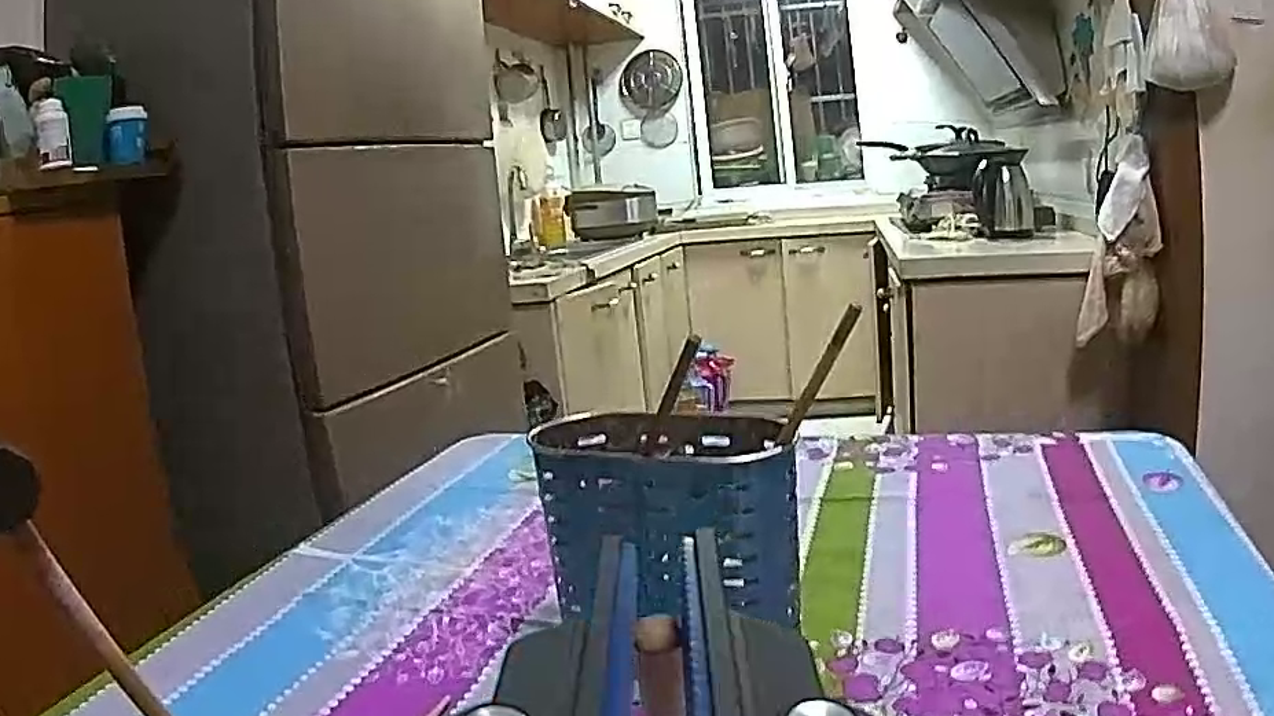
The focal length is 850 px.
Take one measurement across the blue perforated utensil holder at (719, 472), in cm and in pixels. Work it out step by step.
Real size ≈ 14.1 cm
Opposite edges: (546, 521), (797, 521)
Apparent size = 797 - 546 = 251 px
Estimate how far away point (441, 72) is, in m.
1.328
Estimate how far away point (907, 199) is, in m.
2.571
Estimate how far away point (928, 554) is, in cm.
58.3
